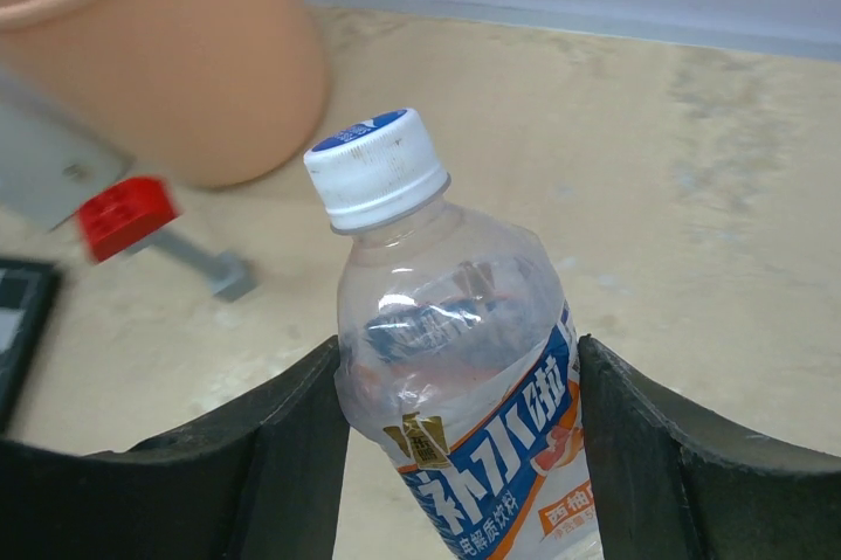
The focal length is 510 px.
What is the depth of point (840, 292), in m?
0.418
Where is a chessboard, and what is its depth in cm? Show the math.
Pixel: (13, 285)
Endpoints: (14, 260), (14, 401)
Apparent size = 401 - 260 = 141 px
True size ~ 13.1 cm
Depth = focal length * true size / apparent size = 510 * 13.1 / 141 = 47.4 cm
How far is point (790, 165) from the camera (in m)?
0.454
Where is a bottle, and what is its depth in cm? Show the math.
Pixel: (457, 375)
Endpoints: (341, 353), (571, 321)
Apparent size = sqrt((571 - 341)**2 + (353 - 321)**2) = 232 px
True size ~ 5.8 cm
Depth = focal length * true size / apparent size = 510 * 5.8 / 232 = 12.8 cm
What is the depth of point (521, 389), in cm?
12.1
